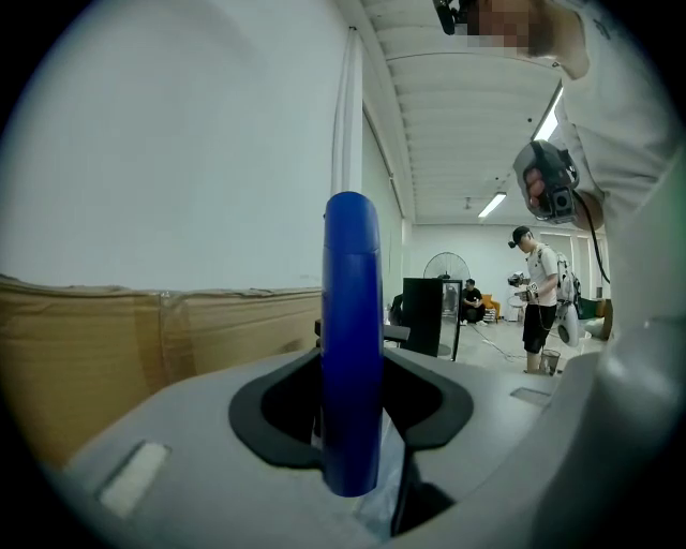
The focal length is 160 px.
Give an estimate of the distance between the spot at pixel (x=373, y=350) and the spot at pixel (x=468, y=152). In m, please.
The distance is about 3.027 m.
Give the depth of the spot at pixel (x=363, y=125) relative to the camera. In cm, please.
The spot at pixel (x=363, y=125) sits about 118.4 cm away.
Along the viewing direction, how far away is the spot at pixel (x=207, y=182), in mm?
About 134 mm.
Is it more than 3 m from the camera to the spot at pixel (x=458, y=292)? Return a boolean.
False
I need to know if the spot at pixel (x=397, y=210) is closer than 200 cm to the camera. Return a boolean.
False
